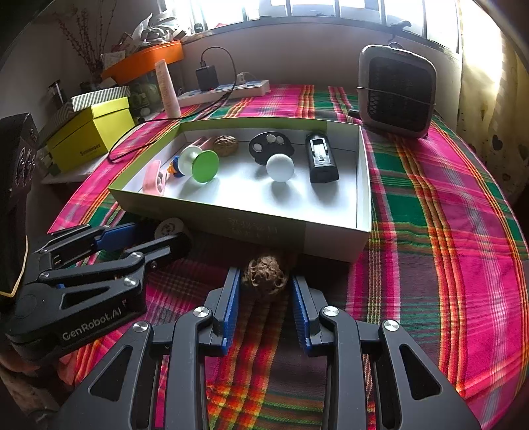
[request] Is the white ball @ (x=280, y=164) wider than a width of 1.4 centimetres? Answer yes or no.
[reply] Yes
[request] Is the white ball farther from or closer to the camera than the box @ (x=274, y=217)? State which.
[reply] farther
